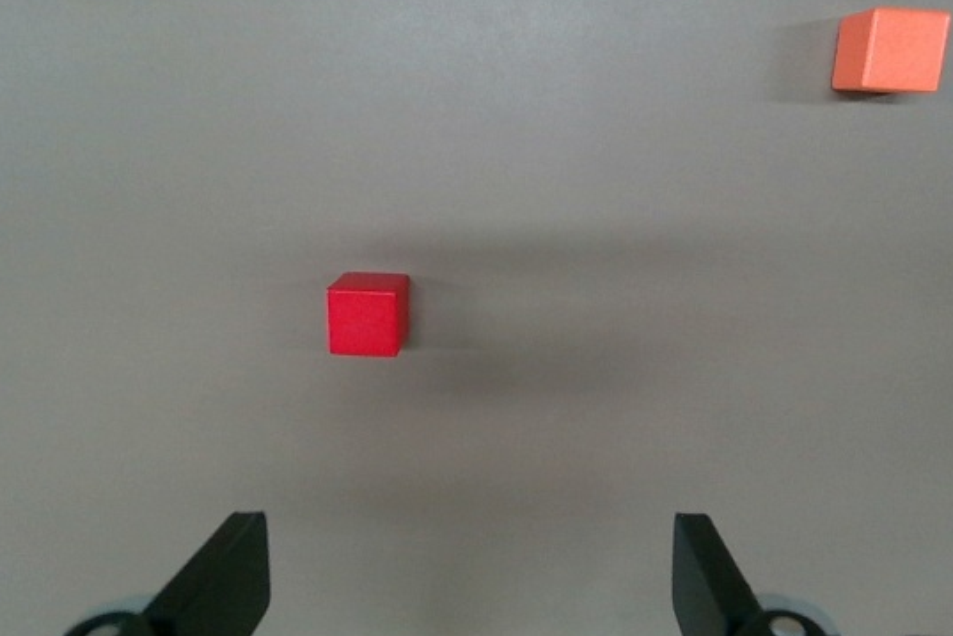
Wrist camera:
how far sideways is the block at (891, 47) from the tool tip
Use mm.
right: 246
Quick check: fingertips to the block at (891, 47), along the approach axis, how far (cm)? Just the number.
28.3
